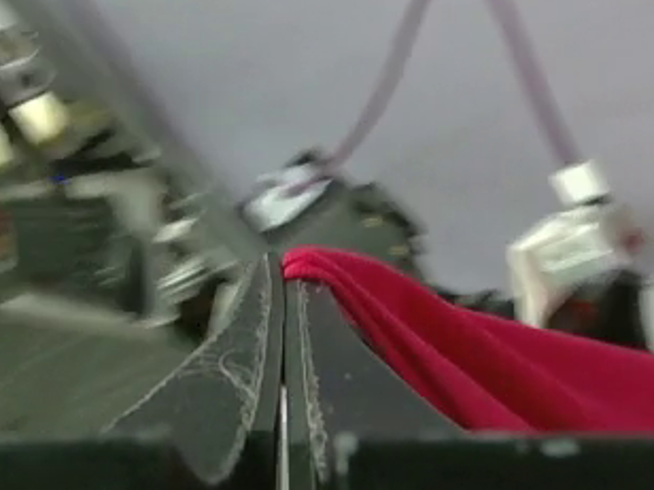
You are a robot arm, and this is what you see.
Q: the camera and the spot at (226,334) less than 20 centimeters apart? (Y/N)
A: Y
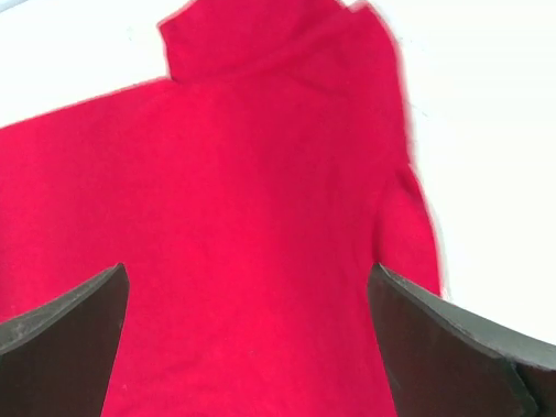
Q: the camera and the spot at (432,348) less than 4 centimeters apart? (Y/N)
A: N
